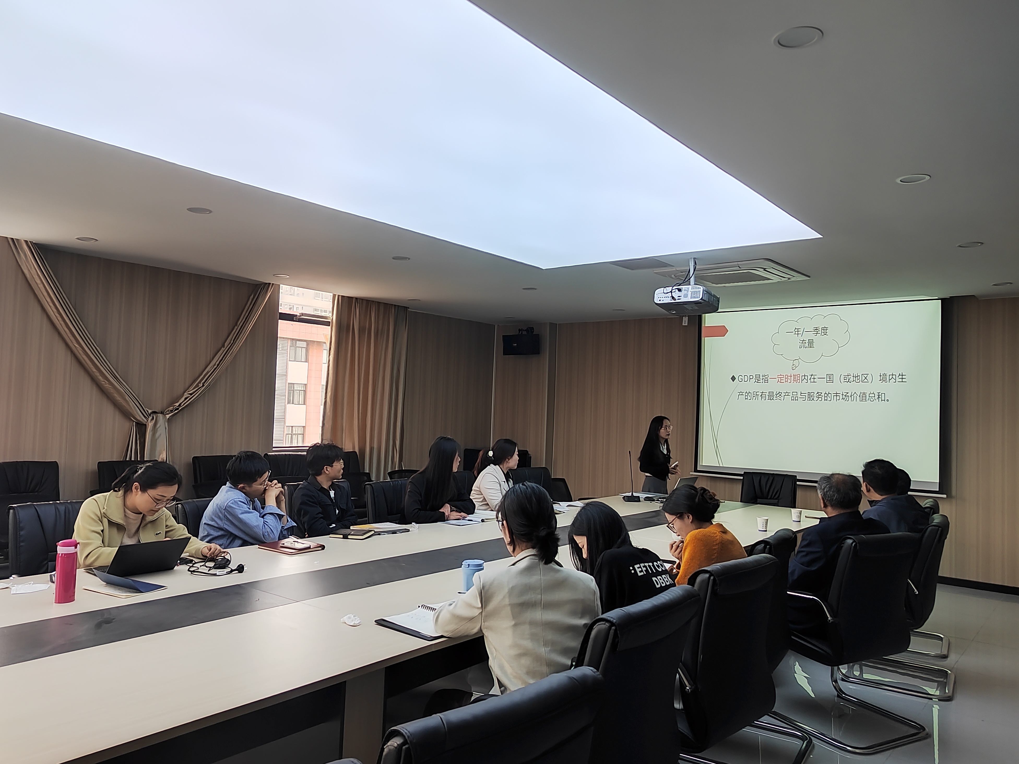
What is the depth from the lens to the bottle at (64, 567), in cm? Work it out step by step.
Edge pixels: (67, 539), (64, 603)
Real size parallel to the image plane ≈ 23.2 cm
Size in the image = √((67 - 64)² + (603 - 539)²) = 64 px
Focal length ≈ 740 px
Distance from the camera = focal length · real size / size in the image = 740 · 23.2 / 64 = 268.2 cm
